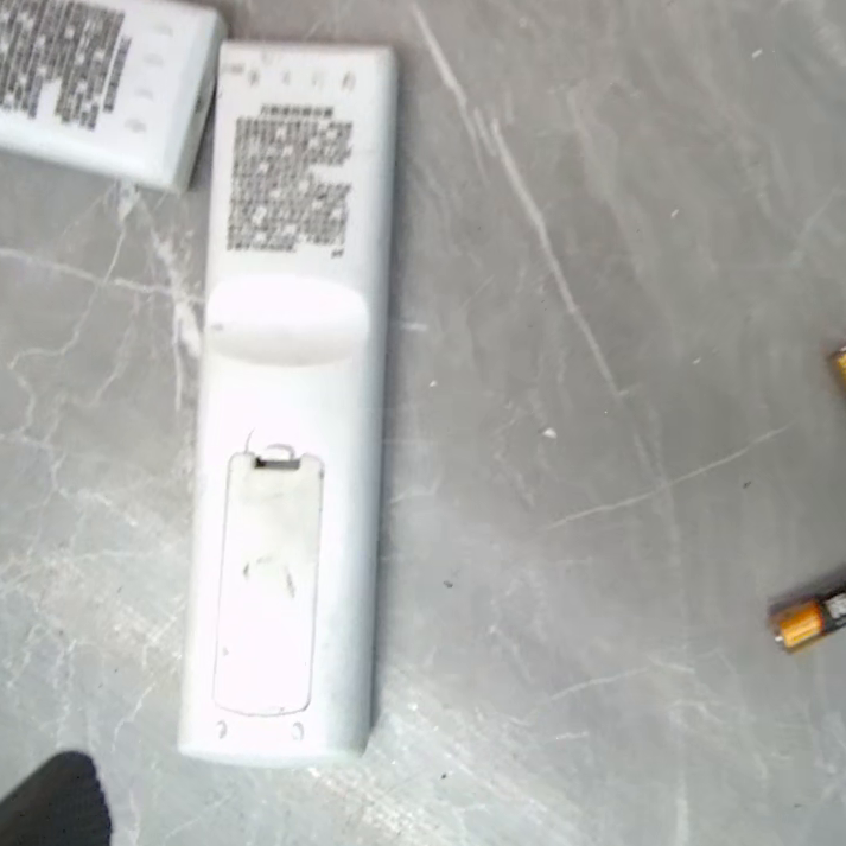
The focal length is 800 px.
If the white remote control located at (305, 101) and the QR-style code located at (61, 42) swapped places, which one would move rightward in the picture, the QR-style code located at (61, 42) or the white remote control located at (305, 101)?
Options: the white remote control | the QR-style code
the QR-style code
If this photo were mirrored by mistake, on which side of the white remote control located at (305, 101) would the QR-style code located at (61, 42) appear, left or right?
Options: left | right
right
